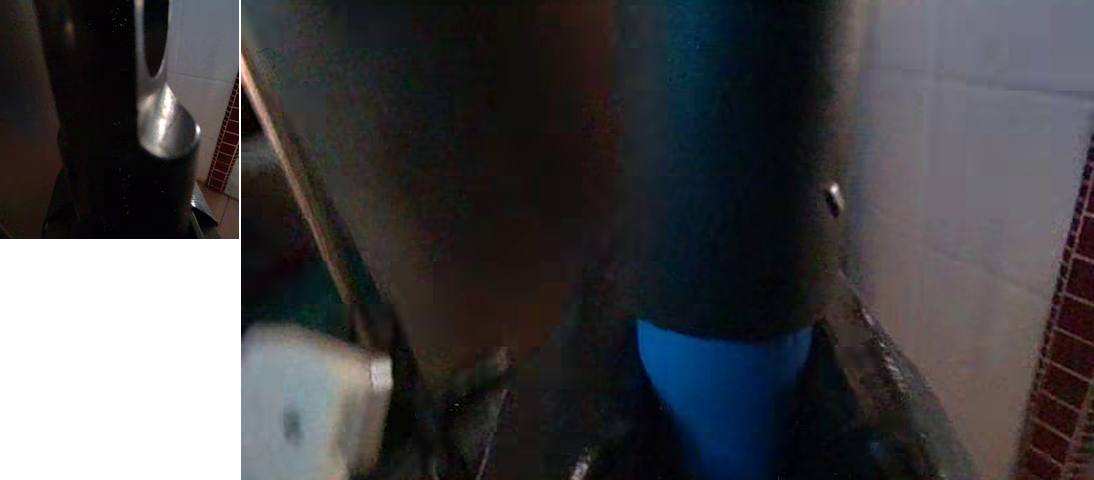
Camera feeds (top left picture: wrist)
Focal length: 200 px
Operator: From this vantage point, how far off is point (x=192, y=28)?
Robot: The camera is 579 mm from point (x=192, y=28).
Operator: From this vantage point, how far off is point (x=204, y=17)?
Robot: The camera is 544 mm from point (x=204, y=17).
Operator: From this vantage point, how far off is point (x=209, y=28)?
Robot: The camera is 553 mm from point (x=209, y=28).
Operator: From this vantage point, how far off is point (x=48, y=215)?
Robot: The camera is 66 mm from point (x=48, y=215).
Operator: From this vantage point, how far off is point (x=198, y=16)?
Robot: The camera is 553 mm from point (x=198, y=16).
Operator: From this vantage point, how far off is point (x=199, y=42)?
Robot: The camera is 591 mm from point (x=199, y=42).
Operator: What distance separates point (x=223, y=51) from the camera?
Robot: Close to 565 mm.
